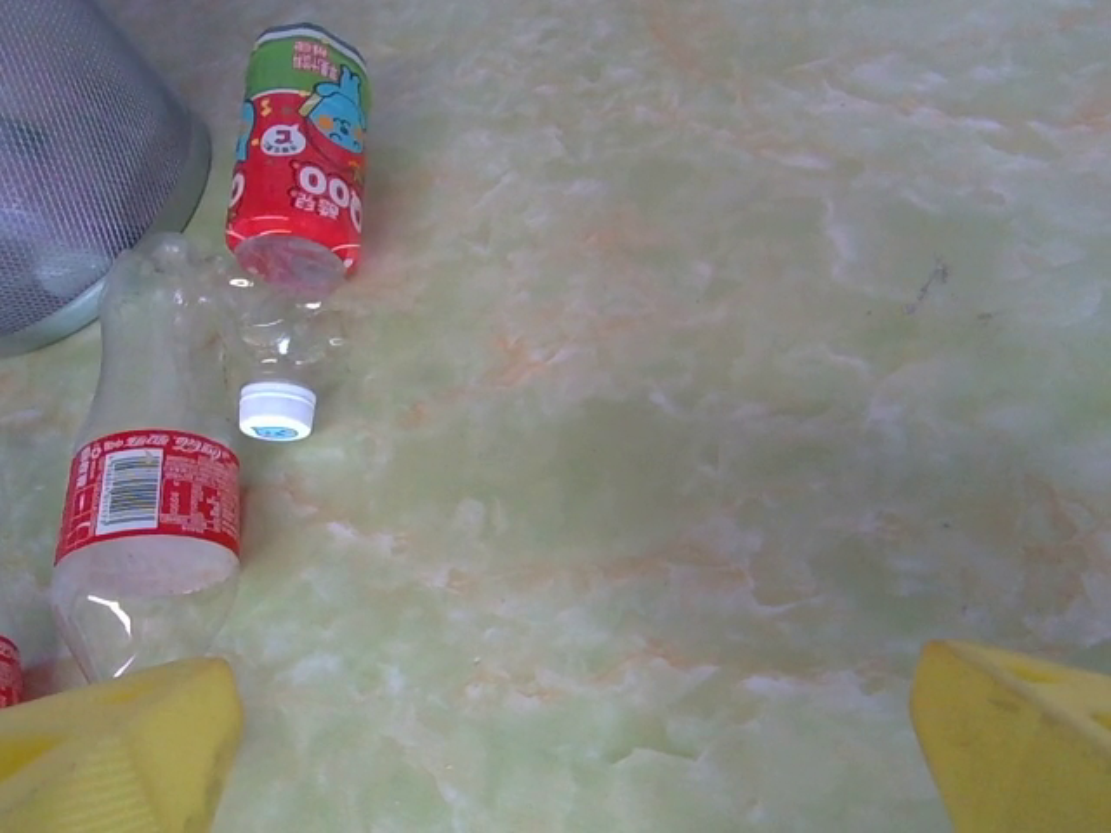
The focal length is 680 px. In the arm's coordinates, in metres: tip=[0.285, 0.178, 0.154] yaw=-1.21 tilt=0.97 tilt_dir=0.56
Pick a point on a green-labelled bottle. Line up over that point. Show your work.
Green-labelled bottle: at (299, 148)
Spot straight below the gripper: (701, 739)
Offset right in the image ≈ -0.147 m
Offset up in the image ≈ 0.248 m
Image right, in the arm's axes = (cos(yaw), sin(yaw)) = (cos(-1.21), sin(-1.21)) = (0.353, -0.936)
Image up, in the arm's axes = (-sin(yaw), cos(yaw)) = (0.936, 0.353)
Move = offset right × image right + offset up × image up = -0.147 × (0.353, -0.936) + 0.248 × (0.936, 0.353) = (0.180, 0.225) m
Target = tip + move = (0.285, 0.178) + (0.180, 0.225) = (0.465, 0.403) m
Distance to move = √(0.180² + 0.225²) = 0.288 m
Lined up before moving (within 0.02 m)? 0.288 ≥ 0.02, so no
